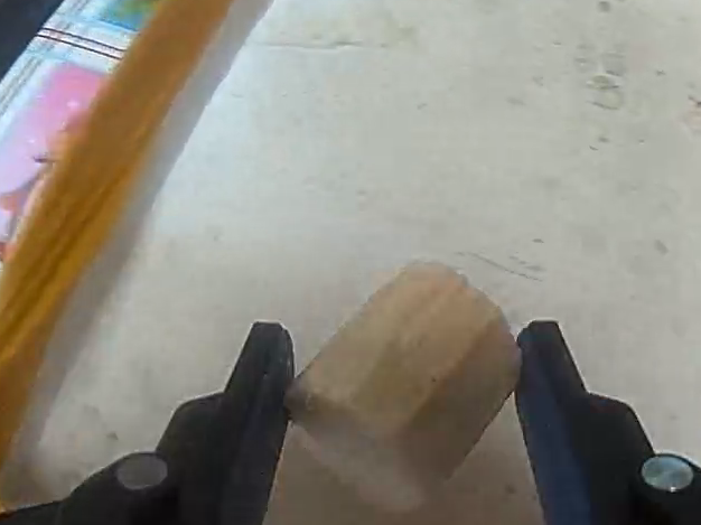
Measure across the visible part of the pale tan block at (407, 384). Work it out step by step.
True span: about 3.0 cm
Opposite edges: (343, 322), (474, 448)
Span in the image = sqrt((474 - 343)^2 + (448 - 322)^2) = 182 px
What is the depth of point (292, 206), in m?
0.195
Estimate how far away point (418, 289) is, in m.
0.112
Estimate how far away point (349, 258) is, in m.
0.187
